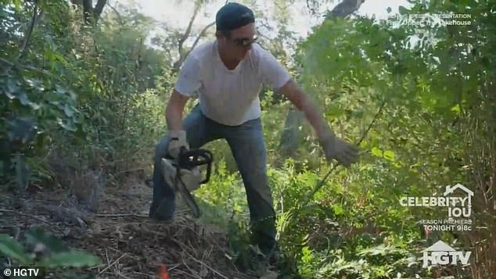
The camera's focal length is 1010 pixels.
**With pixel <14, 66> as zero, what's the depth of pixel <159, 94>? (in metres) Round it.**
1.5 meters

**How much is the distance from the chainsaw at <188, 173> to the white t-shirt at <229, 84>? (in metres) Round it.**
0.5 meters

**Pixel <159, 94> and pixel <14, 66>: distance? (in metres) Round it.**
1.6 meters

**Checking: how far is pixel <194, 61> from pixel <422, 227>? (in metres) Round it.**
1.4 meters

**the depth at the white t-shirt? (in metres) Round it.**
5.0 meters

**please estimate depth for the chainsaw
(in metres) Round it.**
4.8 meters

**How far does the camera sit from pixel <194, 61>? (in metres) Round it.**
4.9 meters

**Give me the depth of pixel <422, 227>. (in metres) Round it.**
4.8 meters

